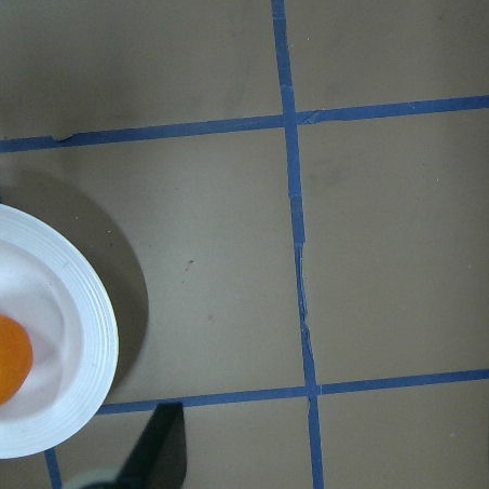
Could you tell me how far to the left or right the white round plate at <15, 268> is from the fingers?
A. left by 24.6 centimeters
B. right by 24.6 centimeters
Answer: A
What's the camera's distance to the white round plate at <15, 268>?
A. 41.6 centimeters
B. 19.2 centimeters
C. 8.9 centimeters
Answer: A
